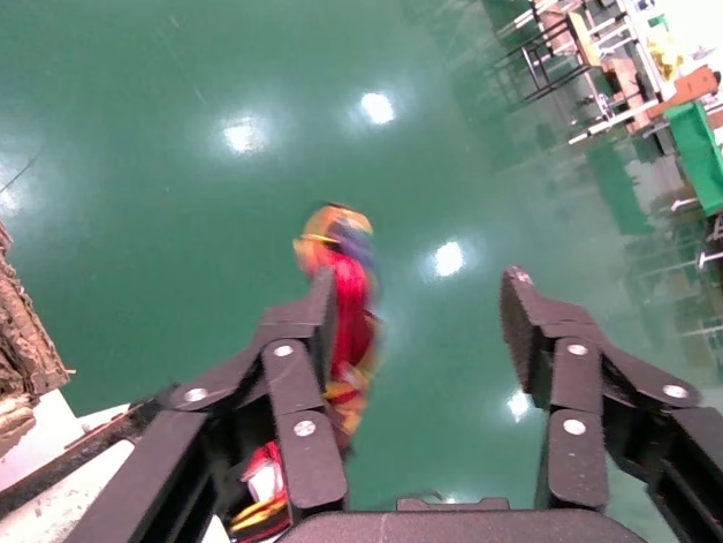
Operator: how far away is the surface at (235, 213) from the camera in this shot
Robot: 1.54 meters
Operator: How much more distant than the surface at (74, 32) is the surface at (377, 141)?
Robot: 0.77 meters
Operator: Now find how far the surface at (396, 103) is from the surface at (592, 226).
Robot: 2.10 meters
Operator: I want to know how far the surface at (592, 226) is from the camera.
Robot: 3.64 meters
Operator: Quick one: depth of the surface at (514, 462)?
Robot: 2.19 meters
